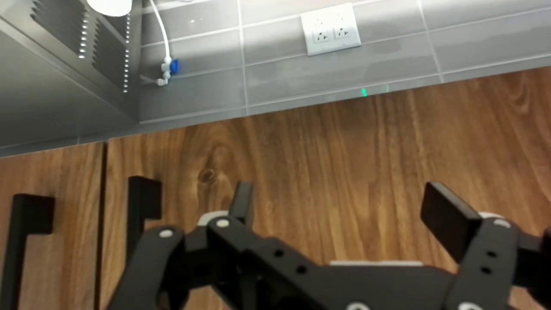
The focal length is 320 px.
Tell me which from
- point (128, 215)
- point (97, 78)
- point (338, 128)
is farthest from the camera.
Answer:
point (97, 78)

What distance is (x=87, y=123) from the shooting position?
61.5 centimetres

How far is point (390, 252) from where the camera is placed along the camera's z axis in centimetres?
23.6

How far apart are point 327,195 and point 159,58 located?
65.5 centimetres

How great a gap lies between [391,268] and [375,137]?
184 mm

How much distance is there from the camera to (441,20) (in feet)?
2.248

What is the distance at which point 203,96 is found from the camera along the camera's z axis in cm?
71.1

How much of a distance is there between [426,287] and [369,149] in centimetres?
18.5

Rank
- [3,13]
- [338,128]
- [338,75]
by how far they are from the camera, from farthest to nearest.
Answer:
1. [338,75]
2. [3,13]
3. [338,128]

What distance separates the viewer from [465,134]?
0.836ft

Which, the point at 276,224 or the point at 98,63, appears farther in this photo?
the point at 98,63

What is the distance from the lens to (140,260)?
0.094 meters

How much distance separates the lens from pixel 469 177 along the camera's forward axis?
9.60 inches

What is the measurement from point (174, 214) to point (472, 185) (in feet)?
0.789

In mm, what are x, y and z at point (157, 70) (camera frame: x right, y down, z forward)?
(-284, -202, 744)

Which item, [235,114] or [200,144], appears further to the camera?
[235,114]

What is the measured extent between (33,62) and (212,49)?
0.387 metres

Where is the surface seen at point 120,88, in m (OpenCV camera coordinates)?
(-0.295, -0.128, 0.593)

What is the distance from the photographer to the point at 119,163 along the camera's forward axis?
0.291 meters

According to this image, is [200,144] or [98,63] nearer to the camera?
[200,144]

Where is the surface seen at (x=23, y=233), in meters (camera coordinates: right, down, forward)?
(-0.201, 0.061, 0.249)

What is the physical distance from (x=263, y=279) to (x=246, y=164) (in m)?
0.190

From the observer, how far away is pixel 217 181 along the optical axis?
27.3 centimetres
